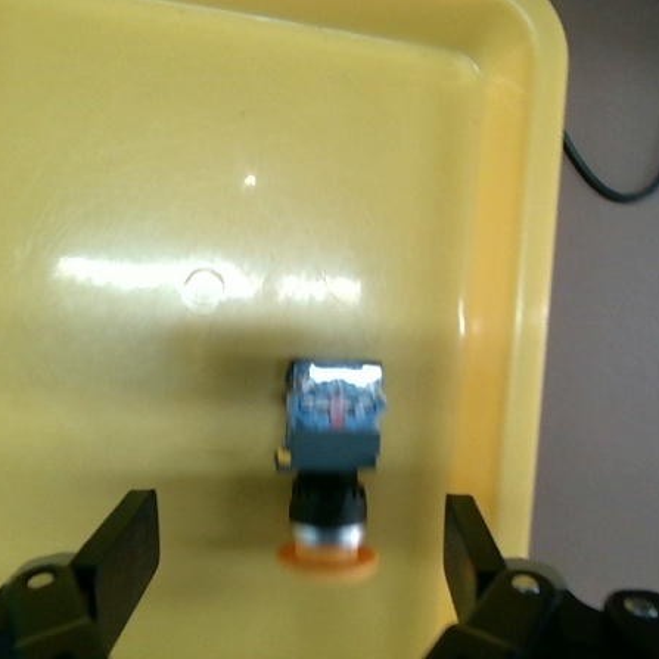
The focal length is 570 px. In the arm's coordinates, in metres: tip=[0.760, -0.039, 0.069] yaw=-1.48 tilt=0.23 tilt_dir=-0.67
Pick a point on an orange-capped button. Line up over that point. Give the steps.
Orange-capped button: at (335, 445)
Spot straight below the gripper: (292, 476)
Error right in the picture ≈ 0.015 m
Error up in the picture ≈ 0.013 m
Picture right, in the arm's axes = (cos(yaw), sin(yaw)) = (cos(-1.48), sin(-1.48)) = (0.091, -0.996)
Picture up, in the arm's axes = (-sin(yaw), cos(yaw)) = (0.996, 0.091)
Move = error right × picture right + error up × picture up = 0.015 × (0.091, -0.996) + 0.013 × (0.996, 0.091) = (0.014, -0.014) m
New position = tip + move = (0.760, -0.039) + (0.014, -0.014) = (0.774, -0.053) m
Distance to move = √(0.014² + (-0.014)²) = 0.01980 m
Lined up before moving (within 0.02 m)? 0.01980 < 0.02, so yes
